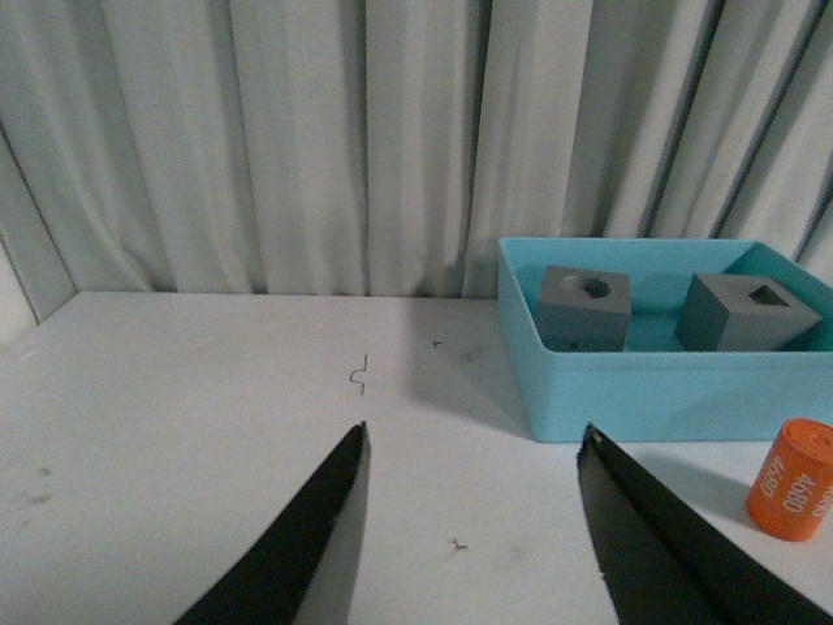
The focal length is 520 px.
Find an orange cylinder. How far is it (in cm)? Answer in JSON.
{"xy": [793, 481], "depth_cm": 35.3}
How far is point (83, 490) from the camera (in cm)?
41.1
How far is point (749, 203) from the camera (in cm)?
60.6
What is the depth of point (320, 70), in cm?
51.7
